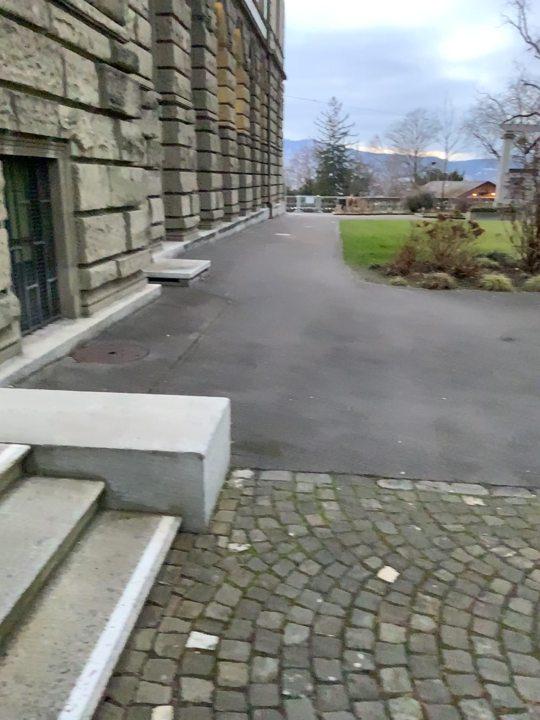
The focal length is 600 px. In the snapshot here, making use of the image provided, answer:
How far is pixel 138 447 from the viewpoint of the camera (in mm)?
2611

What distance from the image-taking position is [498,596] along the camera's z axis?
7.60 feet

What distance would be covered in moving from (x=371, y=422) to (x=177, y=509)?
1751mm

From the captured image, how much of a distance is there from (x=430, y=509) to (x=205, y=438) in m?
1.17

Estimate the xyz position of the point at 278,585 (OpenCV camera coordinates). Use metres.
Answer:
(0.04, 0.92, 2.36)

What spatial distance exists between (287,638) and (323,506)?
0.90m

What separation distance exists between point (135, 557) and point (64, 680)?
59 centimetres

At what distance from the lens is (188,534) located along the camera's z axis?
2648 millimetres

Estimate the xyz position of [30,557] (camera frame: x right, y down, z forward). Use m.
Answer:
(-0.84, 0.73, 2.12)

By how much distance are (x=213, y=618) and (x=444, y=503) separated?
4.51 feet

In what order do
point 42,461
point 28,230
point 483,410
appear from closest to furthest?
point 42,461 → point 483,410 → point 28,230

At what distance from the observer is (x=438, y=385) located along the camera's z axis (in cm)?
477

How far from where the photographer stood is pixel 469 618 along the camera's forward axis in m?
2.19

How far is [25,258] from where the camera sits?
15.8ft

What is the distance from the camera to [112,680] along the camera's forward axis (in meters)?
1.88

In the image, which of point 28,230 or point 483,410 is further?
point 28,230

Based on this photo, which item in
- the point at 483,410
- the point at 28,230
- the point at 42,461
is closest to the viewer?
the point at 42,461

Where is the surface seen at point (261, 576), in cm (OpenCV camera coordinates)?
(-3, 90, 240)

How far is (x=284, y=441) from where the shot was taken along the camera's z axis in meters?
3.65

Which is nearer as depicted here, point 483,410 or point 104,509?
point 104,509

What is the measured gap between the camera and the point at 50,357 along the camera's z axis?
16.2 ft

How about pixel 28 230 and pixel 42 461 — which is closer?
pixel 42 461

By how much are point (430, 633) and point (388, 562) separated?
41cm
